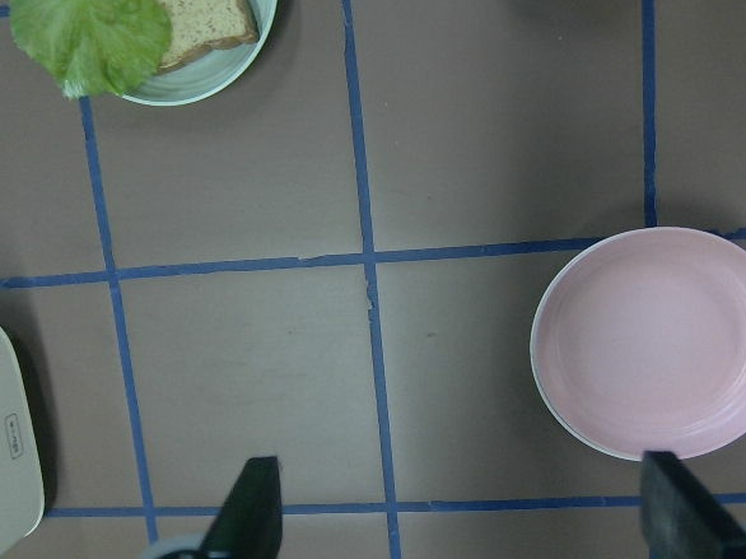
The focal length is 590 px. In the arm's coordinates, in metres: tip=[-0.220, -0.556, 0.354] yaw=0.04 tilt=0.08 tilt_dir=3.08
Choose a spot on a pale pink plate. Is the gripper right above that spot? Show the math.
Pale pink plate: pixel (654, 326)
Where the gripper would land: (461, 277)
Error right in the image ≈ 0.164 m
Error up in the image ≈ -0.045 m
Image right, in the arm's axes = (cos(yaw), sin(yaw)) = (cos(0.04), sin(0.04)) = (0.999, 0.040)
Image up, in the arm's axes = (-sin(yaw), cos(yaw)) = (-0.040, 0.999)
Move = error right · image right + error up · image up = 0.164 · (0.999, 0.040) + (-0.045) · (-0.040, 0.999) = (0.166, -0.038) m
Target = tip + move = (-0.220, -0.556) + (0.166, -0.038) = (-0.054, -0.594) m
Distance to move = √(0.166² + (-0.038)²) = 0.170 m
Lined up (within 0.02 m)? 0.170 ≥ 0.02, so no
